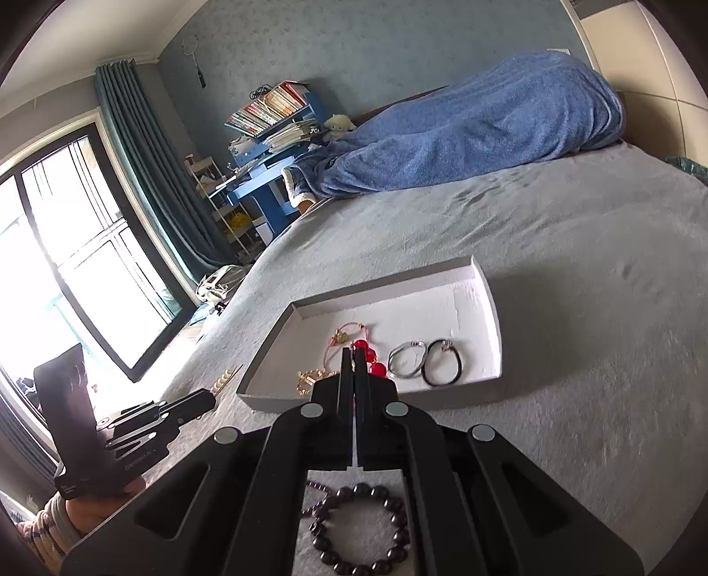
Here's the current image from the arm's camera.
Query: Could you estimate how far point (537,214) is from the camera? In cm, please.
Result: 40cm
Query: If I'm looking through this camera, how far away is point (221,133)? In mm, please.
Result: 1813mm
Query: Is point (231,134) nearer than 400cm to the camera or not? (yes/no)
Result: yes
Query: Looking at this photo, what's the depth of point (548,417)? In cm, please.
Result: 16cm
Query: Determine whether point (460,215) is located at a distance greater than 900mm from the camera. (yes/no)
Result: no
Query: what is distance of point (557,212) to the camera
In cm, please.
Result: 37cm
